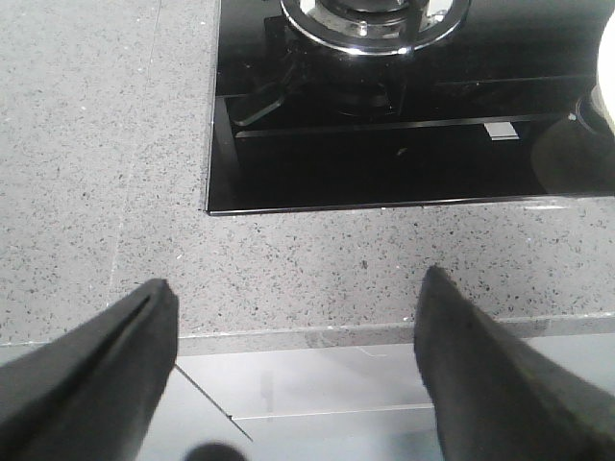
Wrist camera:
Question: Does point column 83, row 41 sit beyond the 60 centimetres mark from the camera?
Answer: no

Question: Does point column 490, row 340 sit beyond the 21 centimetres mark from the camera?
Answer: no

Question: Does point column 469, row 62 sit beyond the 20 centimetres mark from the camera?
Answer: yes

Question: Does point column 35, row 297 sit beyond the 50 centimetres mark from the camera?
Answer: no

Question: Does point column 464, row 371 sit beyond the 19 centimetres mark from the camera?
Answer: no

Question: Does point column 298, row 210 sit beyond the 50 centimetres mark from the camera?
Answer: no

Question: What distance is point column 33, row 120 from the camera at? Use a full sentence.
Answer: Looking through the camera, point column 33, row 120 is about 39.0 centimetres away.

